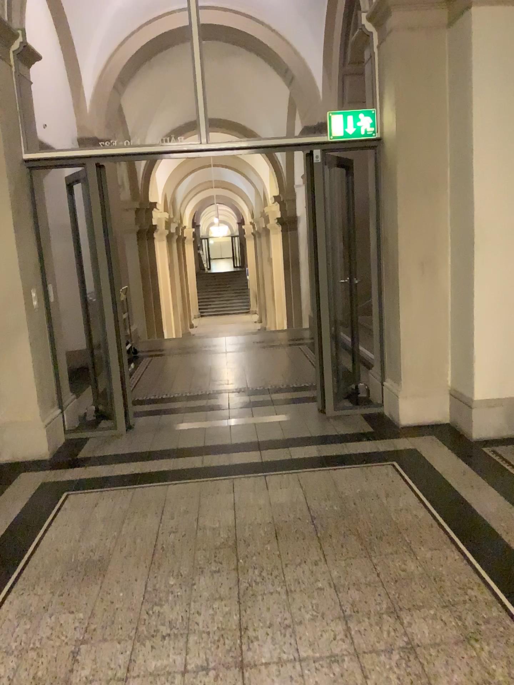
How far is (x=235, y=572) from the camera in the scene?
253 centimetres

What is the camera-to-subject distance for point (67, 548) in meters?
2.85

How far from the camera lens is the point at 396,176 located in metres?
4.08

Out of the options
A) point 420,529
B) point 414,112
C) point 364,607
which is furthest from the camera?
point 414,112

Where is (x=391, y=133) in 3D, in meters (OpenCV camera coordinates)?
(0.94, -1.46, 4.01)

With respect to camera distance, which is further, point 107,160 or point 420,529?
point 107,160

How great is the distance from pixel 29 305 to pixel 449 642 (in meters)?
3.36

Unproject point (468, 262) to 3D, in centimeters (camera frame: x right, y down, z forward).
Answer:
(140, -52, 379)

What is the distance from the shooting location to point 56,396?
4.74 meters

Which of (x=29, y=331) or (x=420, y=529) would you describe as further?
(x=29, y=331)

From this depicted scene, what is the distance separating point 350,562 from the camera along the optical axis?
8.39ft

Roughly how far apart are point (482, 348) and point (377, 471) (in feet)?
3.61

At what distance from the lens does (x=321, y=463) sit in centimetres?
374

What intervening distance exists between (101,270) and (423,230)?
8.01ft

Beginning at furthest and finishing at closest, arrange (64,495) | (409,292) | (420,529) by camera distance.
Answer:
1. (409,292)
2. (64,495)
3. (420,529)

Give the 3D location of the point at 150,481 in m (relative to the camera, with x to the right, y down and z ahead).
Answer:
(-0.69, 0.90, 3.61)

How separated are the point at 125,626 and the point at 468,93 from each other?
3.60 metres

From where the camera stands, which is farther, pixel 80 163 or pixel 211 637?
pixel 80 163

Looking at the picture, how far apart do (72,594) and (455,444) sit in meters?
2.61

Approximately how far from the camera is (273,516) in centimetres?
304

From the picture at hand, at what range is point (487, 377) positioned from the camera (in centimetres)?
382

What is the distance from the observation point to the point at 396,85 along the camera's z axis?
3951 millimetres

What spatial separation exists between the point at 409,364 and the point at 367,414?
588 millimetres
